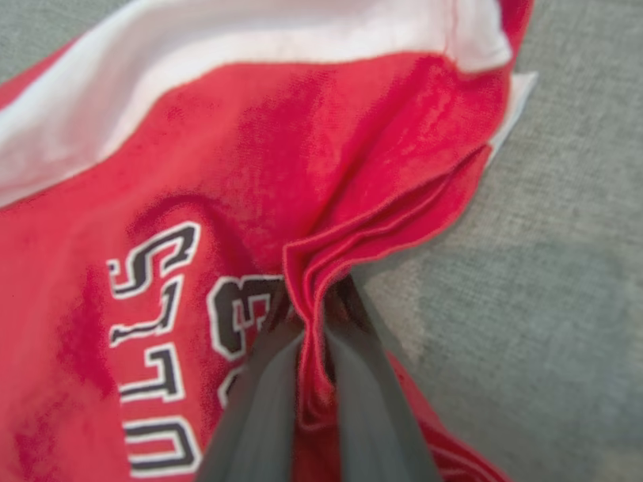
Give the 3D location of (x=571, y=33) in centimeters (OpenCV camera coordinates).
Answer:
(5.2, -4.3, 8.3)

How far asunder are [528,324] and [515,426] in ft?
0.067

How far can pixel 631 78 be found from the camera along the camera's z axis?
0.078 m

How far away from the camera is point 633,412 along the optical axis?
0.071 meters

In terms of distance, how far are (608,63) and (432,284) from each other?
0.057m

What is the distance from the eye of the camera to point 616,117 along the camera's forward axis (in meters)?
0.078

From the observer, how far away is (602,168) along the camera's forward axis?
78 mm

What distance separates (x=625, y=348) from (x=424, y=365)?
37mm

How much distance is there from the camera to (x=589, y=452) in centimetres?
7.3

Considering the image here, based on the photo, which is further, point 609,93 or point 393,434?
point 609,93

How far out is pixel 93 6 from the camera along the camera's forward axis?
0.120 m

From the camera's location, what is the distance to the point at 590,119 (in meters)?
0.080

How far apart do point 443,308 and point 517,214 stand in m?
0.025

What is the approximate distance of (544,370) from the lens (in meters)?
0.078

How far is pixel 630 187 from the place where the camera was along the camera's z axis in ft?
0.249

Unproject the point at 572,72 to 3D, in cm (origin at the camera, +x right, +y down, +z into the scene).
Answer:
(5.2, -3.5, 8.2)

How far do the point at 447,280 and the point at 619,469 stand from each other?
4.5 centimetres

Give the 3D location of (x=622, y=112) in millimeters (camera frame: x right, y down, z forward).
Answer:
(59, -25, 78)

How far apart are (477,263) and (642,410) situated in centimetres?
3.8
